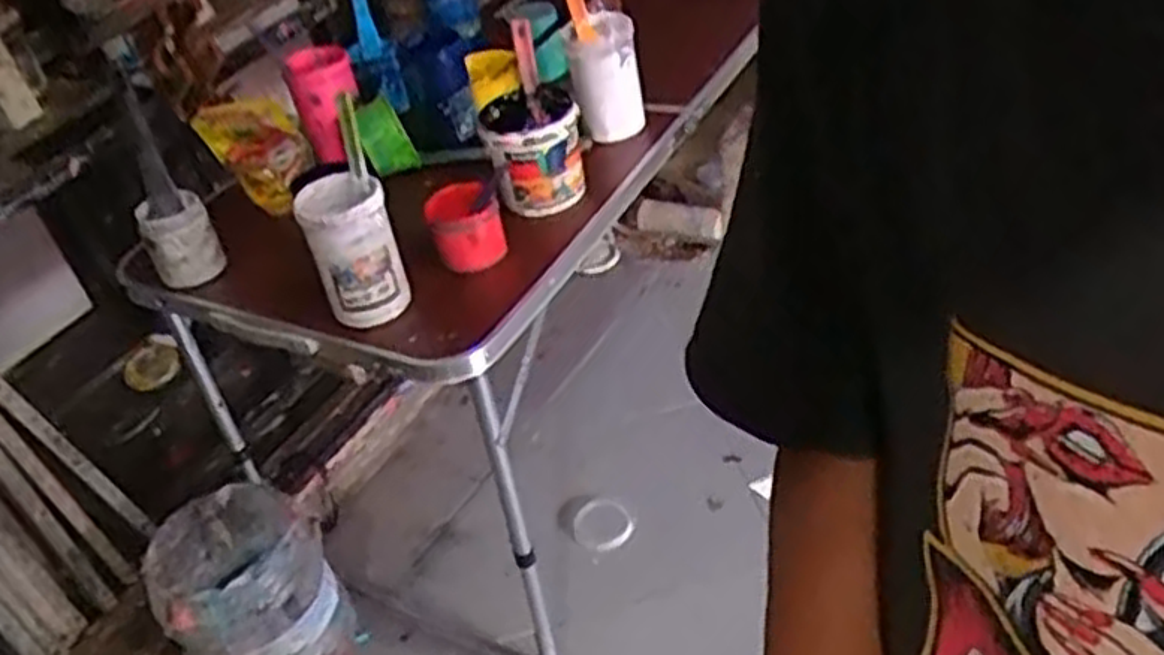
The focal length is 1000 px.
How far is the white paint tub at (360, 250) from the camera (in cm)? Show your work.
Opposite edges: (330, 174), (381, 325)
Actual size ≈ 18.1 cm
Apparent size = √((381 − 330)² + (325 − 174)²) = 159 px
Depth = focal length × actual size ÷ apparent size = 1000 × 18.1 ÷ 159 = 113.8 cm
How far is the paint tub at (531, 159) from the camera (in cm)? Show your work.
Opposite edges: (541, 85), (541, 218)
Actual size ≈ 16.5 cm
Apparent size = 218 − 85 = 133 px
Depth = focal length × actual size ÷ apparent size = 1000 × 16.5 ÷ 133 = 124.1 cm
